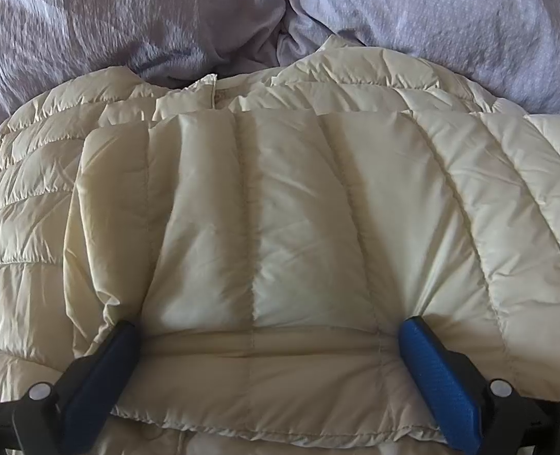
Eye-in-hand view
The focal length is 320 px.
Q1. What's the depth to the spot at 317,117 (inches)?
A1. Approx. 5.6 inches

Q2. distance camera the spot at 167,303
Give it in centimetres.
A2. Approx. 9.8 centimetres

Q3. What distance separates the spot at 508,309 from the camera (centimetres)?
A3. Approx. 9.3 centimetres

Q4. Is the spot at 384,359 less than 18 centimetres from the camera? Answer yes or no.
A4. Yes

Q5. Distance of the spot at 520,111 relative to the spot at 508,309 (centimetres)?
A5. Approx. 18.3 centimetres

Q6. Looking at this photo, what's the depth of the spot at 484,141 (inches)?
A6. Approx. 5.3 inches

